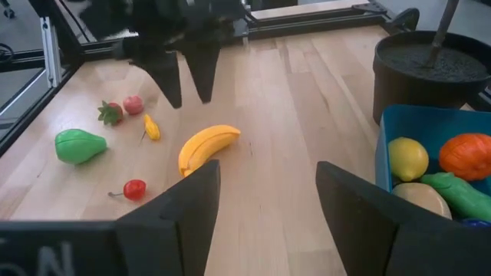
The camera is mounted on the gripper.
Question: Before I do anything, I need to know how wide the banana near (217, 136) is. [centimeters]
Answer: Somewhere near 3.4 centimeters.

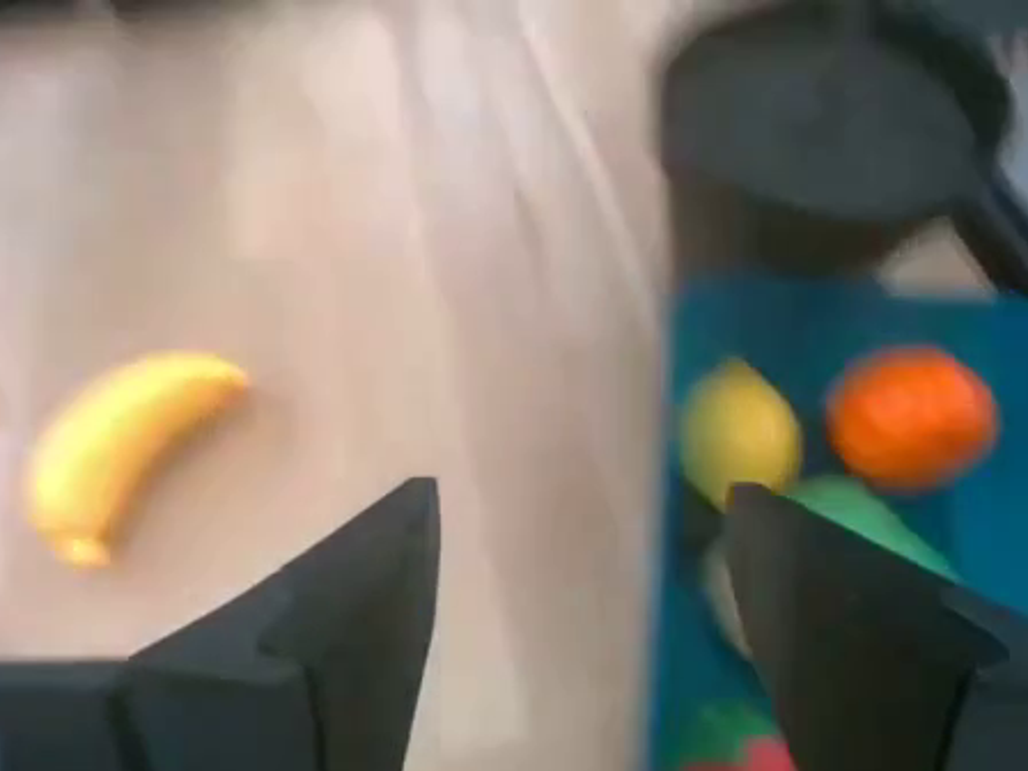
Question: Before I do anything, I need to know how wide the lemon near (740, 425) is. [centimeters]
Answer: Somewhere near 4.5 centimeters.

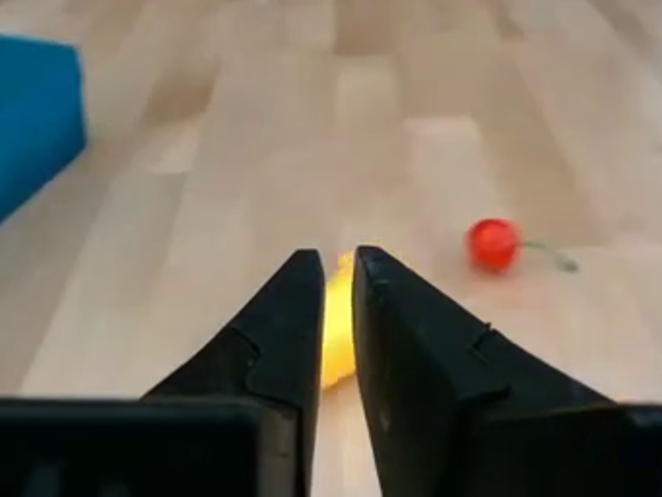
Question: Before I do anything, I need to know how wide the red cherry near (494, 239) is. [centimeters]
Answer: Somewhere near 2.4 centimeters.

